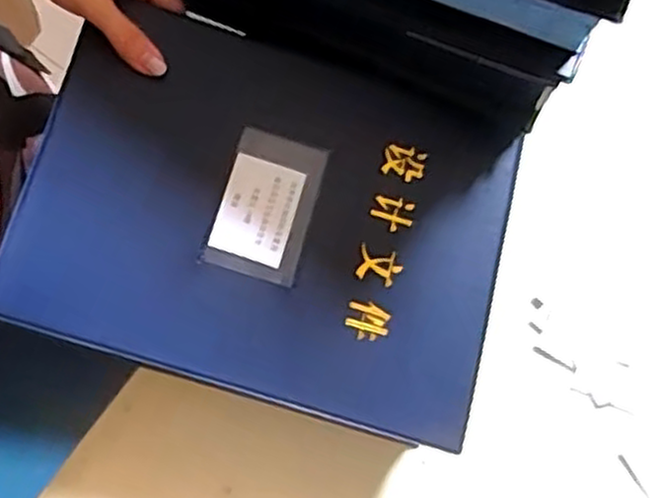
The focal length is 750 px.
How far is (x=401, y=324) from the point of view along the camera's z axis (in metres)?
0.495

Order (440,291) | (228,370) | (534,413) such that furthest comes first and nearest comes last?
(534,413) → (440,291) → (228,370)

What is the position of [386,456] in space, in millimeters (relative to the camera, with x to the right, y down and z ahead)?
(35, 143, 537)

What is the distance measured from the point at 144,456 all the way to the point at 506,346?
0.903 ft

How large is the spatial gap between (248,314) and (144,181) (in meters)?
0.109

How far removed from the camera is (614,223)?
58.3cm

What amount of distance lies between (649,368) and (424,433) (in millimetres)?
205

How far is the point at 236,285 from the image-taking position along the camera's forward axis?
474 millimetres

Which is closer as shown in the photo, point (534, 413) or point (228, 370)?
point (228, 370)

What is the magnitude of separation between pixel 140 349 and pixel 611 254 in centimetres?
35.5

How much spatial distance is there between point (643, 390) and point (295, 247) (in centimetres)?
28.7

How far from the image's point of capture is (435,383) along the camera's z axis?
493 mm

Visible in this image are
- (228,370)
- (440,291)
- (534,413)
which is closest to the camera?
(228,370)

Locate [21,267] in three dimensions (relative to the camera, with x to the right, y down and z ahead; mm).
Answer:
(-196, 12, 451)

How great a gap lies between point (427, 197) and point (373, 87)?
3.35 inches

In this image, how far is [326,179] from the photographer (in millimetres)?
502

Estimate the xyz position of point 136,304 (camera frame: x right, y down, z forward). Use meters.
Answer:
(-0.124, 0.034, 0.459)

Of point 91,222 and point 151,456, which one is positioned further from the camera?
point 151,456

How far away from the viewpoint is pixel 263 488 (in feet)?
1.746

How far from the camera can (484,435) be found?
569 mm

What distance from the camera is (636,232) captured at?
589mm

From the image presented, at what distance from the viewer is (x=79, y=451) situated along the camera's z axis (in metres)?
0.510

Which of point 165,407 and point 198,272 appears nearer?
point 198,272
